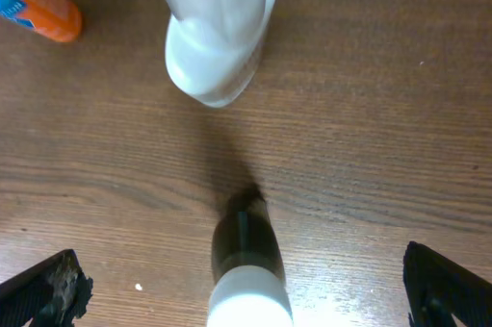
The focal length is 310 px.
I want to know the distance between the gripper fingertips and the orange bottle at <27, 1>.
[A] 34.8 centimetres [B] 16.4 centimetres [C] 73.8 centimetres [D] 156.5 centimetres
[B]
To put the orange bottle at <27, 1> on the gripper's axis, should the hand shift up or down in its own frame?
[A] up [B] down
[A]
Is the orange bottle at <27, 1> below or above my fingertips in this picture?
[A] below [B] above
[B]
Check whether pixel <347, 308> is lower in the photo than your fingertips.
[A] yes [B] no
[A]
